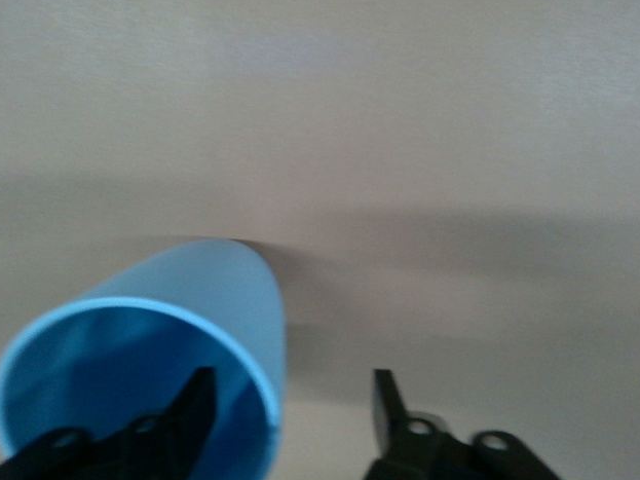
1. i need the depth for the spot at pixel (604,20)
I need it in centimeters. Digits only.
16.9
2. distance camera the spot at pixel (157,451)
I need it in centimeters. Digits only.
10.3
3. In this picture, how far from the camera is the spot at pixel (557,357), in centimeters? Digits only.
21.2
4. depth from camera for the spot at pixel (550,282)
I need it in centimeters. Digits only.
20.1
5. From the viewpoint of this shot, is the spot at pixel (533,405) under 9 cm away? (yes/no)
No
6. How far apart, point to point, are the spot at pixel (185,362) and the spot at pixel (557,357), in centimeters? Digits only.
19.3
